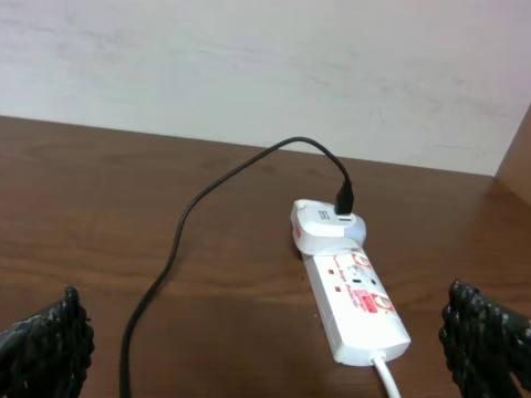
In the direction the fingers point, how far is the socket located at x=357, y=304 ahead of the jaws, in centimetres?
Estimated 16.0 centimetres.
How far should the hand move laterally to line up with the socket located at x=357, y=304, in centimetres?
Roughly 8.0 centimetres to the right for the socket located at x=357, y=304.
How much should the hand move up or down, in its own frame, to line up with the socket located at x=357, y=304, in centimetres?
The up/down move of the end effector in its own frame that lines it up with the socket located at x=357, y=304 is 13.1 centimetres down.
